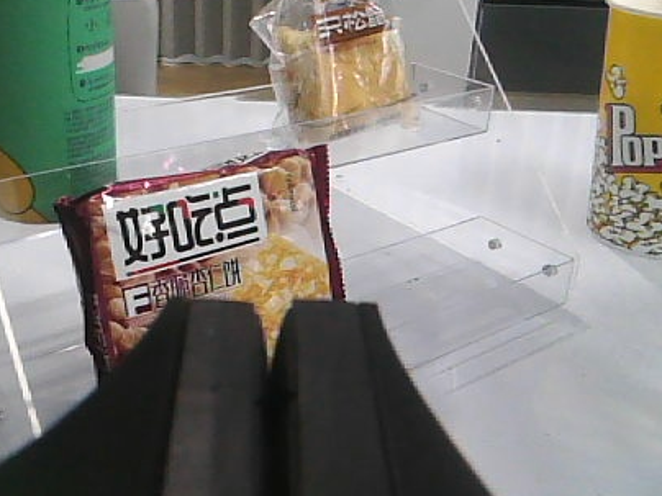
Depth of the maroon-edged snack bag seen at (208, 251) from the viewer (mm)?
The maroon-edged snack bag seen at (208, 251) sits about 370 mm away.
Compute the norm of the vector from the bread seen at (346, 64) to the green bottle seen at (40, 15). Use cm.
About 19.7 cm apart.
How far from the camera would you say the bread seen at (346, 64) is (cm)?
Around 47.3 cm.
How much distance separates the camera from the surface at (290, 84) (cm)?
Around 47.7 cm.
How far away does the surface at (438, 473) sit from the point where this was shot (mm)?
That's 82 mm.
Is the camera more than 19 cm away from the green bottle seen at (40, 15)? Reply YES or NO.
YES
